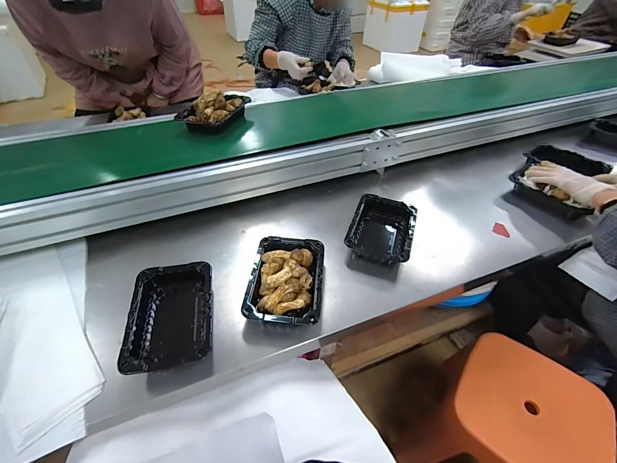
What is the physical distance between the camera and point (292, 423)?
43.8 centimetres

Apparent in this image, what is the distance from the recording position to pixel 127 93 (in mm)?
1159

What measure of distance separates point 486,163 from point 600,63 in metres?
1.422

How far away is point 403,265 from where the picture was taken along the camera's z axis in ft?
2.062

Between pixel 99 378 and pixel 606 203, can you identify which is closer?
pixel 99 378

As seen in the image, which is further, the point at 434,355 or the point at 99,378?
the point at 434,355

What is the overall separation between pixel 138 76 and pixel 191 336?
1.085 meters

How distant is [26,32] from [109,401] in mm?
1123

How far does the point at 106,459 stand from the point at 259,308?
11.00 inches

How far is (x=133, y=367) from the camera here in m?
0.423

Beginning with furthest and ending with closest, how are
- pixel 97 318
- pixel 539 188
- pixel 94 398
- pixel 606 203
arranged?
pixel 539 188, pixel 606 203, pixel 97 318, pixel 94 398

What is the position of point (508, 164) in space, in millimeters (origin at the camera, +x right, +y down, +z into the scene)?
(588, -199, 936)

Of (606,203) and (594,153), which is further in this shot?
(594,153)

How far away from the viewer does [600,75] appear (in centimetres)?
172.1

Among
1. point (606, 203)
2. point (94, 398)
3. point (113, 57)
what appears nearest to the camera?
point (94, 398)

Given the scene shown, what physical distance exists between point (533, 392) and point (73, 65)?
156.9cm

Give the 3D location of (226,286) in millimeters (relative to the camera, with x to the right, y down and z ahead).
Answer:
(-157, 104, 583)

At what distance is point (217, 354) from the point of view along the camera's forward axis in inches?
18.81

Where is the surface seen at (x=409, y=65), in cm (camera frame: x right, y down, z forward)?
(43.4, -72.1, 135.8)

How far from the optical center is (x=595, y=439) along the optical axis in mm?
593

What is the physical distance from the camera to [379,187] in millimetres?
846

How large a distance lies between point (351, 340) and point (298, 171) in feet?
1.583

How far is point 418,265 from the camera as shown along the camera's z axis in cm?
63.4
